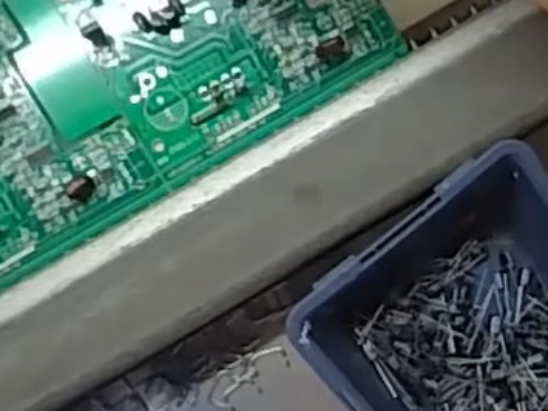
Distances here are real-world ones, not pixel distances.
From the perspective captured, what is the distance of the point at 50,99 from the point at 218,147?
6.5cm

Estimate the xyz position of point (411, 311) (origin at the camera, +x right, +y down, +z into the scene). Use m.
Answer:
(0.062, 0.048, 0.394)

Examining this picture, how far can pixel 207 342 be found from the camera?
408mm

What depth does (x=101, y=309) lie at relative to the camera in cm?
34.6

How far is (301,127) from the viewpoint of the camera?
13.92 inches

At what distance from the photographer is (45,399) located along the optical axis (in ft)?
1.14

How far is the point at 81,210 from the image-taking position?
36.1 centimetres

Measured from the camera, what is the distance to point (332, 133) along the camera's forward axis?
0.35 meters

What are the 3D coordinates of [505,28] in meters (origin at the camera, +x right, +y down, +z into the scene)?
(0.092, -0.070, 0.346)

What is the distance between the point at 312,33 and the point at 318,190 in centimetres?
6.3

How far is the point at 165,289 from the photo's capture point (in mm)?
348

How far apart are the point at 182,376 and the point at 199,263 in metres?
0.08

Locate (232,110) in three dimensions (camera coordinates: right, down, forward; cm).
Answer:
(-1.5, -3.7, 36.0)

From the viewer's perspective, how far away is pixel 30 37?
36.4 cm

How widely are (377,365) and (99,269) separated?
127 millimetres

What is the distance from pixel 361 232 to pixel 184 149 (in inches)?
3.03

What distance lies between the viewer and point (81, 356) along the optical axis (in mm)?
348

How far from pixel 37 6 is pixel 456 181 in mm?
173
